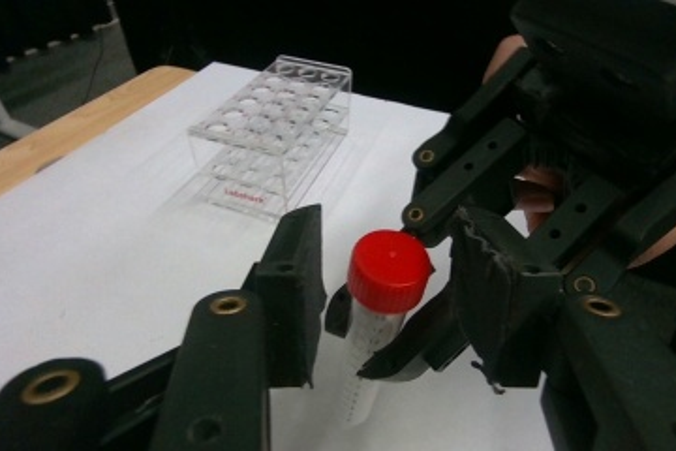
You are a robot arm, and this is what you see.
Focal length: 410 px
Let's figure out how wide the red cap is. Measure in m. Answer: About 0.02 m.
